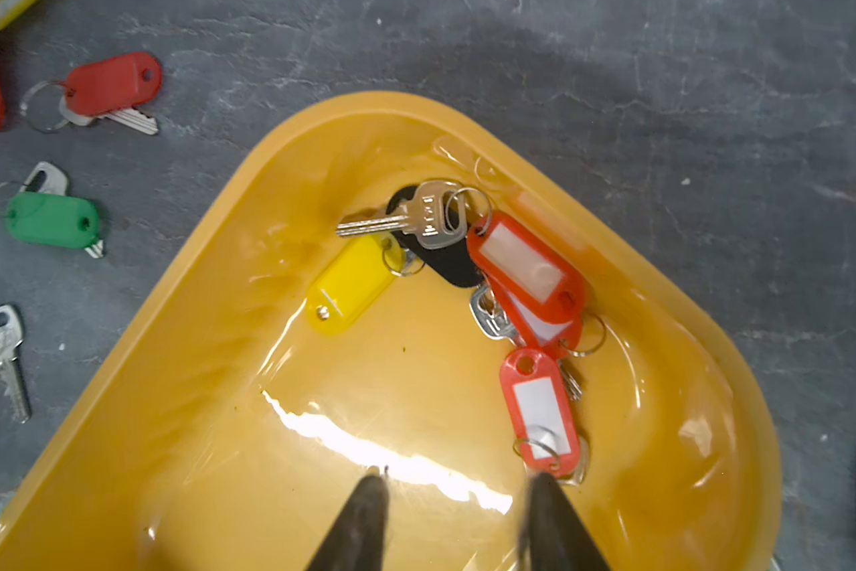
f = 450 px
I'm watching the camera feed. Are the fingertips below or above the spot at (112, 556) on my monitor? above
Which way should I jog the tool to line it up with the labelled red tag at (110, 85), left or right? left
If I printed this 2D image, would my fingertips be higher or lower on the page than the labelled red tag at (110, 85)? lower
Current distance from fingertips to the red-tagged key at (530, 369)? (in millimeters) 77 mm
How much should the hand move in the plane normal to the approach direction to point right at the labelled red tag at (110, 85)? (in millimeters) left 161 mm, then up 51 mm
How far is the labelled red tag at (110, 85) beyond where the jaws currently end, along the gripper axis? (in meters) 0.15 m
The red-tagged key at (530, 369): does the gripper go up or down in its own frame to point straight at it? down
